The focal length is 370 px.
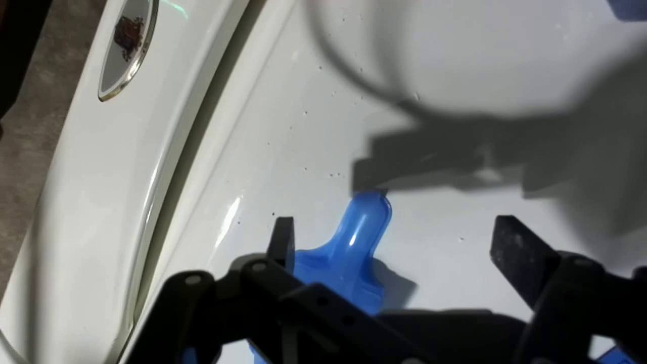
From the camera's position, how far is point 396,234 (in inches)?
8.33

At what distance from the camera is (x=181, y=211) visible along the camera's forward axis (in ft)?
0.80

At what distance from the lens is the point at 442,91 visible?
0.19m

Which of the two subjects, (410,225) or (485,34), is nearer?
(485,34)

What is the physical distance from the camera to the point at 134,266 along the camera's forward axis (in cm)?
24.2

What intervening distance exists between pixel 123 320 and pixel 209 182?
4.92 inches

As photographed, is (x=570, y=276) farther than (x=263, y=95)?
No

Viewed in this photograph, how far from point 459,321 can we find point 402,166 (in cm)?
11.5

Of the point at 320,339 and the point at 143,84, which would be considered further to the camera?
the point at 143,84

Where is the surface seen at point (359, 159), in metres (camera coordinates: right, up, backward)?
(0.018, 0.013, -0.199)

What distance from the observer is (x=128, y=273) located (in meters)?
0.24

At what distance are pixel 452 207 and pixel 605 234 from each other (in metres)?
0.09

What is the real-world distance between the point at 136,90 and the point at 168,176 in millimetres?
58

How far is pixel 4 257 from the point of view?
1.25 meters

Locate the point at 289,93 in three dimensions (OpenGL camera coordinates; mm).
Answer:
(-18, 47, -191)

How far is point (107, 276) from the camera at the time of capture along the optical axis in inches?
9.80

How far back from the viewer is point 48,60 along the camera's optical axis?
1054 millimetres
